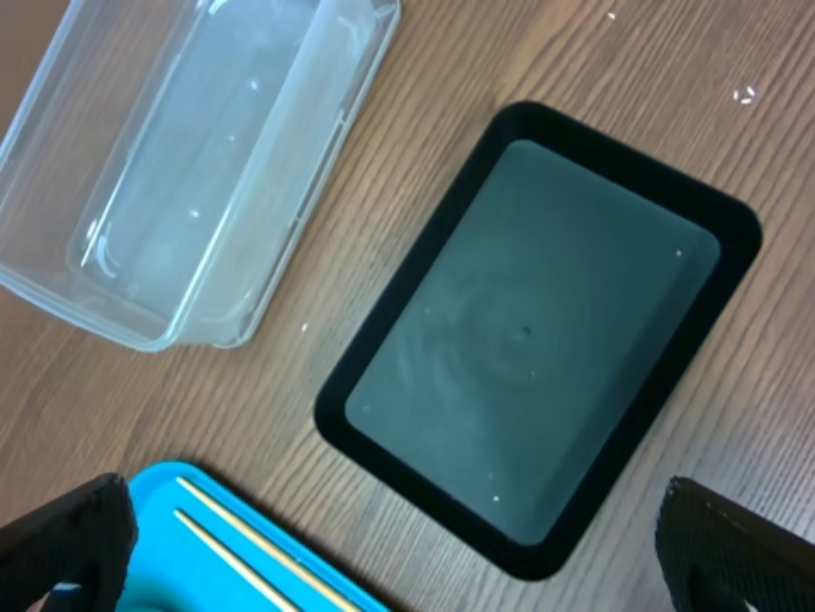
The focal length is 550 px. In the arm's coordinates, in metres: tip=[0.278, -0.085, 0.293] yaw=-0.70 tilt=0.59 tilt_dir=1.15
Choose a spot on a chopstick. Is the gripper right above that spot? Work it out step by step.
Chopstick: at (199, 493)
Going straight down, the gripper lands at: (471, 411)
Error right in the image ≈ -0.205 m
Error up in the image ≈ -0.065 m
Image right, in the arm's axes = (cos(yaw), sin(yaw)) = (cos(-0.70), sin(-0.70)) = (0.765, -0.644)
Image up, in the arm's axes = (-sin(yaw), cos(yaw)) = (0.644, 0.765)
Move = error right × image right + error up × image up = -0.205 × (0.765, -0.644) + (-0.065) × (0.644, 0.765) = (-0.199, 0.082) m
New position = tip + move = (0.278, -0.085) + (-0.199, 0.082) = (0.079, -0.003) m
Distance to move = √((-0.199)² + 0.082²) = 0.215 m
Lined up (within 0.02 m)? 0.215 ≥ 0.02, so no
